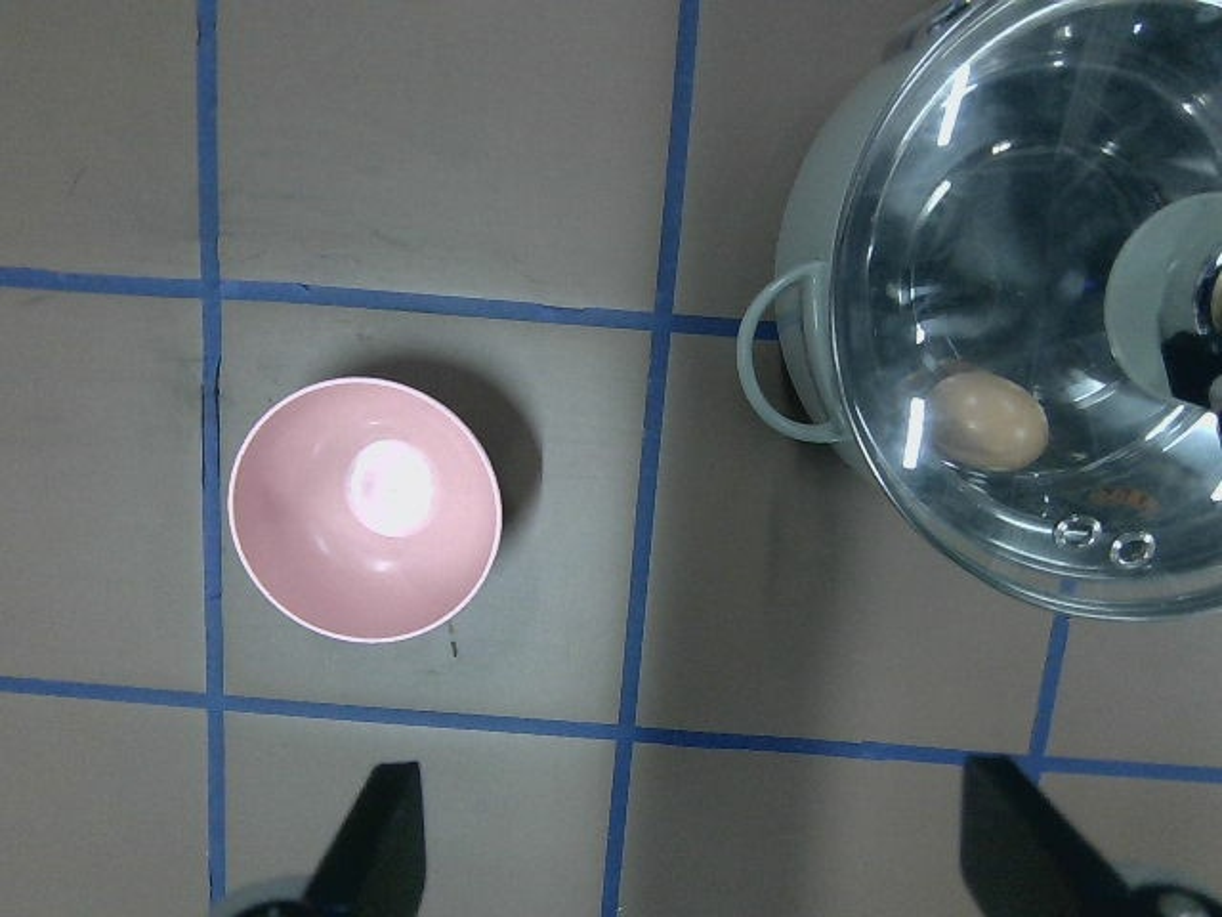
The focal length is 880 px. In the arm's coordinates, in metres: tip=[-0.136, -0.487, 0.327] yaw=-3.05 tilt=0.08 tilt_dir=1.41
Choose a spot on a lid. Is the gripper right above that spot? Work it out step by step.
Lid: at (1028, 256)
Going straight down, the gripper lands at: (651, 456)
Error right in the image ≈ 0.171 m
Error up in the image ≈ 0.103 m
Image right, in the arm's axes = (cos(yaw), sin(yaw)) = (cos(-3.05), sin(-3.05)) = (-0.996, -0.091)
Image up, in the arm's axes = (-sin(yaw), cos(yaw)) = (0.091, -0.996)
Move = error right × image right + error up × image up = 0.171 × (-0.996, -0.091) + 0.103 × (0.091, -0.996) = (-0.161, -0.118) m
Goal = tip + move = (-0.136, -0.487) + (-0.161, -0.118) = (-0.297, -0.605) m
Length of the move = √((-0.161)² + (-0.118)²) = 0.200 m
Lined up (within 0.02 m)? 0.200 ≥ 0.02, so no
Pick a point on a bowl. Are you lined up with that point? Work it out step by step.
Bowl: at (363, 488)
Going straight down, the gripper lands at: (651, 456)
Error right in the image ≈ -0.157 m
Error up in the image ≈ -0.017 m
Image right, in the arm's axes = (cos(yaw), sin(yaw)) = (cos(-3.05), sin(-3.05)) = (-0.996, -0.091)
Image up, in the arm's axes = (-sin(yaw), cos(yaw)) = (0.091, -0.996)
Move = error right × image right + error up × image up = -0.157 × (-0.996, -0.091) + (-0.017) × (0.091, -0.996) = (0.155, 0.031) m
Goal = tip + move = (-0.136, -0.487) + (0.155, 0.031) = (0.019, -0.456) m
Length of the move = √(0.155² + 0.031²) = 0.158 m
Lined up (within 0.02 m)? 0.158 ≥ 0.02, so no
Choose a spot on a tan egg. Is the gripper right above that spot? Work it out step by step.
Tan egg: at (986, 421)
Going straight down, the gripper lands at: (651, 456)
Error right in the image ≈ 0.149 m
Error up in the image ≈ 0.029 m
Image right, in the arm's axes = (cos(yaw), sin(yaw)) = (cos(-3.05), sin(-3.05)) = (-0.996, -0.091)
Image up, in the arm's axes = (-sin(yaw), cos(yaw)) = (0.091, -0.996)
Move = error right × image right + error up × image up = 0.149 × (-0.996, -0.091) + 0.029 × (0.091, -0.996) = (-0.146, -0.042) m
Goal = tip + move = (-0.136, -0.487) + (-0.146, -0.042) = (-0.282, -0.529) m
Length of the move = √((-0.146)² + (-0.042)²) = 0.152 m
Lined up (within 0.02 m)? 0.152 ≥ 0.02, so no
